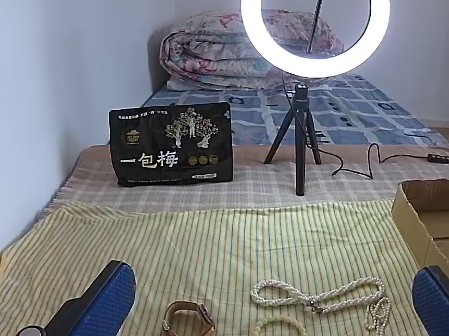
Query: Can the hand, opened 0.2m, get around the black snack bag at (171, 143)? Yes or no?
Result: Yes
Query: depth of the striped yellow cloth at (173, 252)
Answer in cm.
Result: 45.3
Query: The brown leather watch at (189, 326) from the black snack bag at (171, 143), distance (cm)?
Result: 35.6
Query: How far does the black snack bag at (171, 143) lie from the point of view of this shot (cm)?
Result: 60.3
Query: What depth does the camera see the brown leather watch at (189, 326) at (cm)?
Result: 34.6
